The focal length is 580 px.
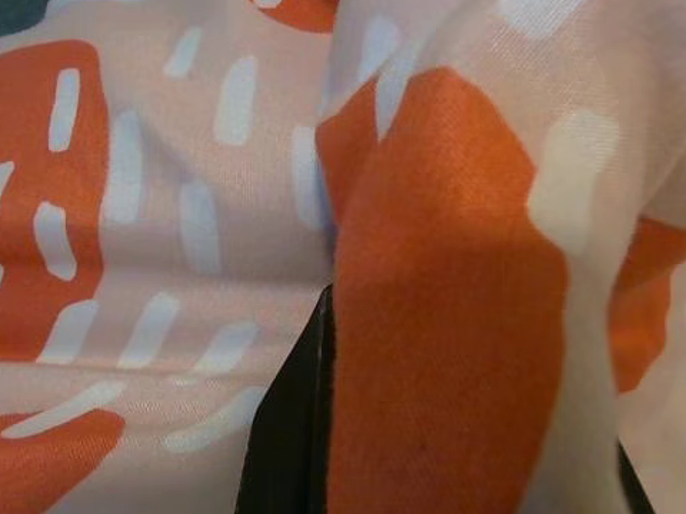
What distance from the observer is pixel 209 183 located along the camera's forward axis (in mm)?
104

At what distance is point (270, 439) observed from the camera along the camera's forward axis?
6.9cm

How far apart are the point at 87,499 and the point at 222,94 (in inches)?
2.75

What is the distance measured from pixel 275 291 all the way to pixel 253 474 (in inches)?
1.65

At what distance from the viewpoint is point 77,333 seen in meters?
0.105

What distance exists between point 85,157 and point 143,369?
0.134 feet

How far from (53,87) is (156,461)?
72 mm

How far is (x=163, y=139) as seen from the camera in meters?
0.112

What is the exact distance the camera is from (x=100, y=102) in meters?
0.108

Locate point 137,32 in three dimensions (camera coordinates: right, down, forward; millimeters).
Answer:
(-41, -45, 115)

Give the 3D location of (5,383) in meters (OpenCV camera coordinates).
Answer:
(-0.059, 0.022, 0.103)

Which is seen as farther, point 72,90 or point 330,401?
point 72,90

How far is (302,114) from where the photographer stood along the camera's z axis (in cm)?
10.1

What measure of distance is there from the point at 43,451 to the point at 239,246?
44 millimetres

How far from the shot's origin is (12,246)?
0.362 feet

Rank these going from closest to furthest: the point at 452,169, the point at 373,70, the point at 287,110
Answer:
the point at 452,169 → the point at 373,70 → the point at 287,110

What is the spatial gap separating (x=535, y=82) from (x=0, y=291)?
100 mm

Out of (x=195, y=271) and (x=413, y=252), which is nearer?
(x=413, y=252)

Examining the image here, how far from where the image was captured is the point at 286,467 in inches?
2.60

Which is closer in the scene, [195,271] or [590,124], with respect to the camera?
[590,124]

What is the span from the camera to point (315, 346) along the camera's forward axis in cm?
7.9

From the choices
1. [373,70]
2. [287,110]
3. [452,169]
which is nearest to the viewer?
[452,169]

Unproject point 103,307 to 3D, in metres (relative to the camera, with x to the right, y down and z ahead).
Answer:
(-0.043, 0.009, 0.106)
